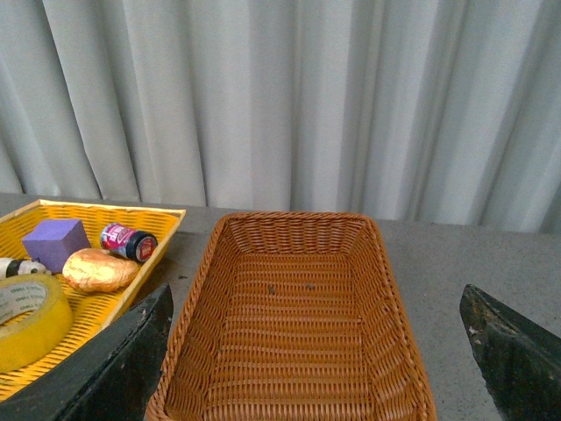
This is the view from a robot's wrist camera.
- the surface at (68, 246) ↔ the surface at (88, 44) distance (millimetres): 316
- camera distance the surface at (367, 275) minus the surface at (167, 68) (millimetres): -87
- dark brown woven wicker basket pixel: (289, 343)
